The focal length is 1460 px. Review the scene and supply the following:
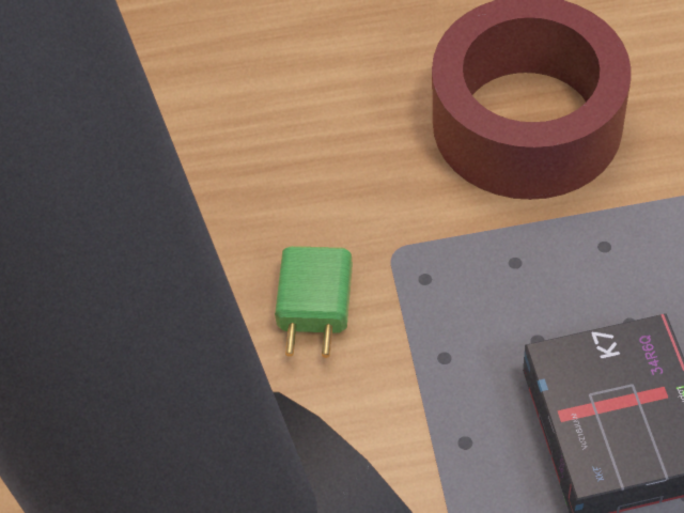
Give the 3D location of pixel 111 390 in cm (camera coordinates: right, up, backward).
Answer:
(-5.7, -3.3, -36.6)

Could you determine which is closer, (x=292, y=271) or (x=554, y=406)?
(x=554, y=406)

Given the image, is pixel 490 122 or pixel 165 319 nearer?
pixel 165 319

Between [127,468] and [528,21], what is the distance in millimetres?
510

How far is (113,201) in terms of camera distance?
1.099ft

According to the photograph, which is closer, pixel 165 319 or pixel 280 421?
pixel 165 319

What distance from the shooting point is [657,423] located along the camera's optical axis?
2.313ft

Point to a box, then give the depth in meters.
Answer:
[622, 417], 0.708 meters

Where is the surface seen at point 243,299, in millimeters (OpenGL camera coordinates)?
(-54, -23, -794)

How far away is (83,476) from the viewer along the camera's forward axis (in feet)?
1.27

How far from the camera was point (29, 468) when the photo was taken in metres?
0.39

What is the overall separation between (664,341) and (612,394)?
4.1 centimetres

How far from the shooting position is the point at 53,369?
0.36 m

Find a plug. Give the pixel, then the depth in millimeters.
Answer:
(313,293), 770 millimeters

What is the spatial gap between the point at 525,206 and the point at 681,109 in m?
0.12

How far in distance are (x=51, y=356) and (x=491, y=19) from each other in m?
0.53

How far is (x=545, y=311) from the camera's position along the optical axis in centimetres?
77.7

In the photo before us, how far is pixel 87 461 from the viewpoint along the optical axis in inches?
15.09

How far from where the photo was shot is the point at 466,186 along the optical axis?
0.83 meters
